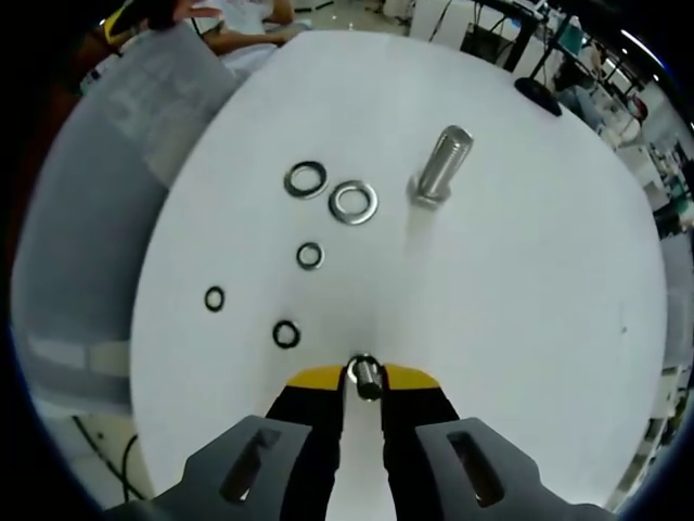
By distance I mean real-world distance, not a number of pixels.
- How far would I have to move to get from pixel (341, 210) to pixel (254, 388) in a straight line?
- 138 mm.
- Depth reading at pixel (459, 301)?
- 145 mm.
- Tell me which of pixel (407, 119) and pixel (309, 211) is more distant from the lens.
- Pixel (407, 119).
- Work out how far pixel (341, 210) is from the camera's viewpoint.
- 159 mm.
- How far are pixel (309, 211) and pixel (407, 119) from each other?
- 134 mm.
